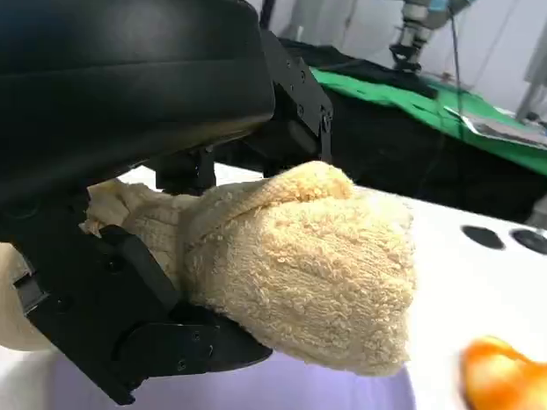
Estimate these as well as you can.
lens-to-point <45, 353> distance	19 cm.
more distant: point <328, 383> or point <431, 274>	Point <431, 274>.
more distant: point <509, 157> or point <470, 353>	Point <509, 157>.
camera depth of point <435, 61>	147 cm.
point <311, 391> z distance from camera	21 cm.
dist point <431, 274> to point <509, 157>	51 cm.
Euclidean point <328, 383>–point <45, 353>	17 cm.
